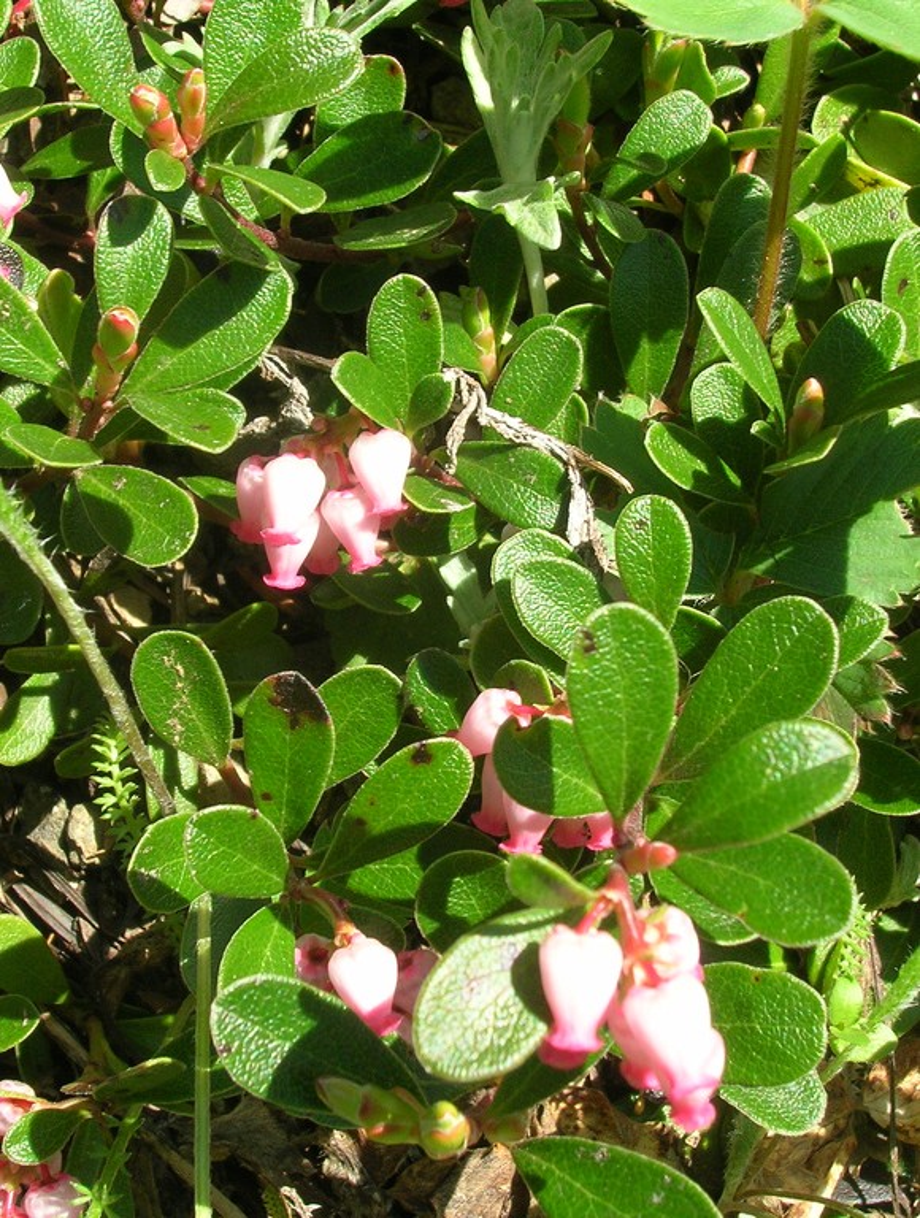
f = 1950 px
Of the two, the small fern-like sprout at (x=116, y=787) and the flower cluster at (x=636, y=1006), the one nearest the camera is the flower cluster.
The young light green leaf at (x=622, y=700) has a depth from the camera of 6 inches.
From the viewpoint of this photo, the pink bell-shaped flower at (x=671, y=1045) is 6 inches away.
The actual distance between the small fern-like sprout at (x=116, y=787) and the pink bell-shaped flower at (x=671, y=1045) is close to 3 inches.
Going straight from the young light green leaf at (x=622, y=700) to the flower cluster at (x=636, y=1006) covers 1 inch.
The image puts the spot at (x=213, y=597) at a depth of 9 inches.
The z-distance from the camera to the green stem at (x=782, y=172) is 8 inches.
